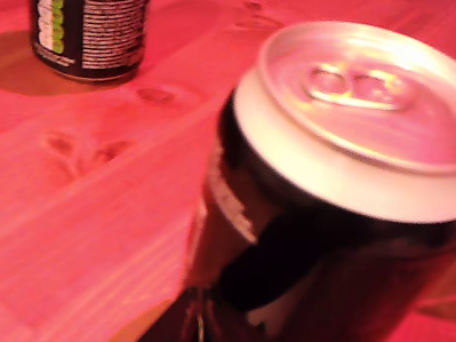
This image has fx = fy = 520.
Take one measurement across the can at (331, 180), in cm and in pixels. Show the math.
Real span ≈ 5.9 cm
Endpoints: (226, 102), (447, 265)
Apparent span = √((447 − 226)² + (265 − 102)²) = 275 px
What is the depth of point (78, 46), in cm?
27.0
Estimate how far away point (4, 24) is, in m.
0.319
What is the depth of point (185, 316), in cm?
11.2
